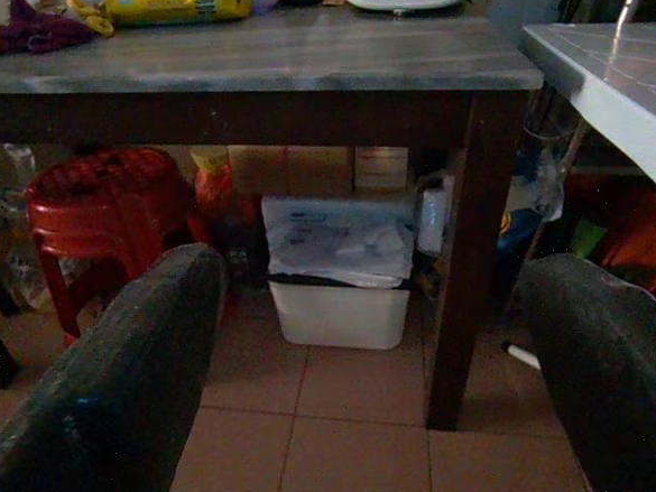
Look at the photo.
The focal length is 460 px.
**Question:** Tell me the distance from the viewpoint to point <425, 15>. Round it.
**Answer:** 32 inches

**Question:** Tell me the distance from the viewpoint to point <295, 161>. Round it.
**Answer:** 43 inches

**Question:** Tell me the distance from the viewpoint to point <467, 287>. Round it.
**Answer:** 27 inches

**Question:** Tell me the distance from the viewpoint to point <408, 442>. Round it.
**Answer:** 35 inches

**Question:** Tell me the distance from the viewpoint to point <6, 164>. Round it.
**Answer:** 47 inches

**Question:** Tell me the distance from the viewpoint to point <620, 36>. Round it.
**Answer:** 26 inches

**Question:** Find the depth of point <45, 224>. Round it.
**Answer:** 33 inches

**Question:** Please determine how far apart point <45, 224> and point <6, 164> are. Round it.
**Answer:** 20 inches

